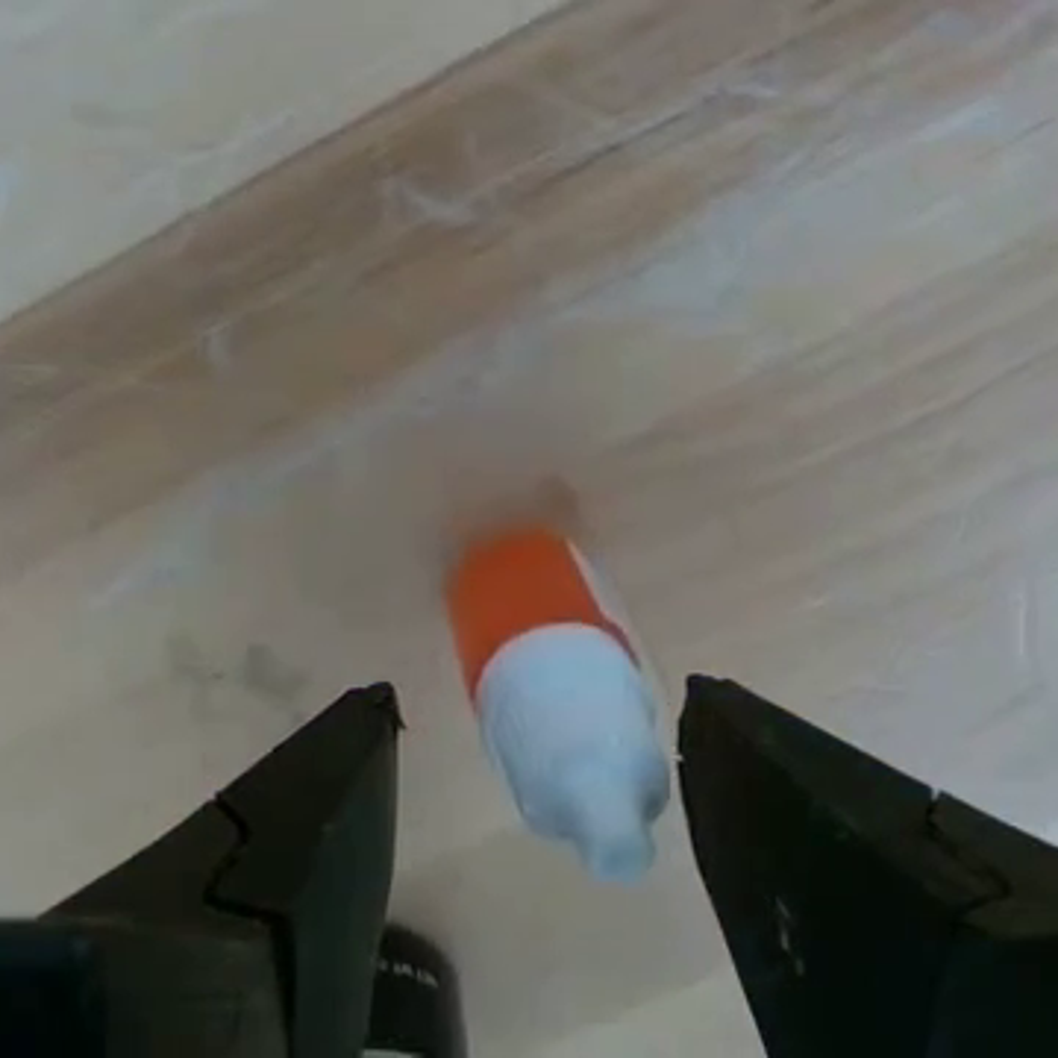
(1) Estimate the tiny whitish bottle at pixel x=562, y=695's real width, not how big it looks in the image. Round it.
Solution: About 2cm
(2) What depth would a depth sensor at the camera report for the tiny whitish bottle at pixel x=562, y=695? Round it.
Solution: About 10cm
